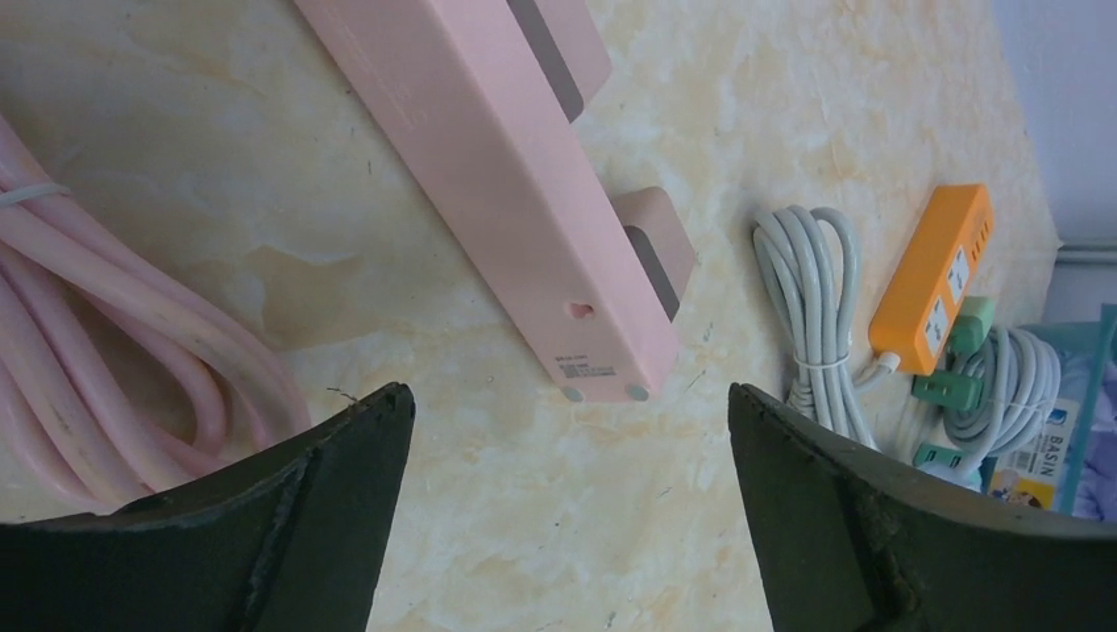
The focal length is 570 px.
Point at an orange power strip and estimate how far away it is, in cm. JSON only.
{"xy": [913, 321], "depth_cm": 38.4}
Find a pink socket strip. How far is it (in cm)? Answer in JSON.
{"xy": [432, 55], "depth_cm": 14.3}
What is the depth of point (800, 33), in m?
0.31
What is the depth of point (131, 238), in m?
0.14
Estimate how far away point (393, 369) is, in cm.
18.6
